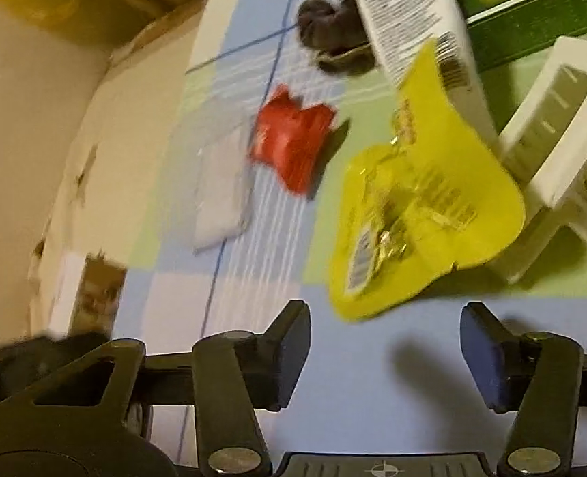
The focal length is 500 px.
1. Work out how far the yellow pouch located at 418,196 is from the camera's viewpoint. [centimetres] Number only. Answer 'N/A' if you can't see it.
16.7
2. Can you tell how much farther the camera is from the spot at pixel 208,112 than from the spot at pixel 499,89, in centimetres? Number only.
18.1
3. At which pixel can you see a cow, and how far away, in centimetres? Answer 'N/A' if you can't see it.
N/A
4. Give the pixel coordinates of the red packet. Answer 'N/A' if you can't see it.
293,141
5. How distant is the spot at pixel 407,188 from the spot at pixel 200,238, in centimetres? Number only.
18.5
